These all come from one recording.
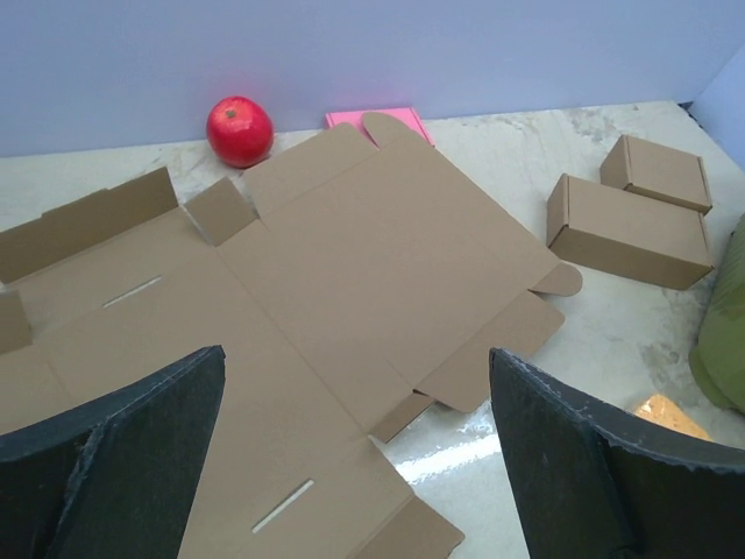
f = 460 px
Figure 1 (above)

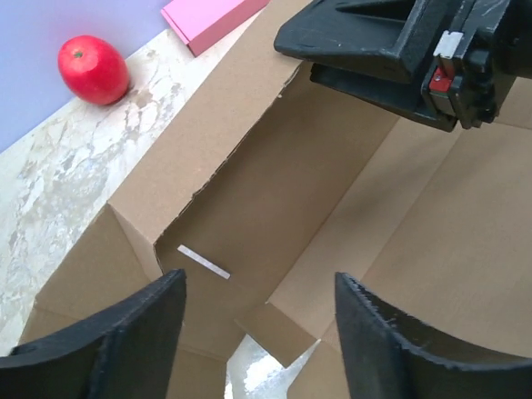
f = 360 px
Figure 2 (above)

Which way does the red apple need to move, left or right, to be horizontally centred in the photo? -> right
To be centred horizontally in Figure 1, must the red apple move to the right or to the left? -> right
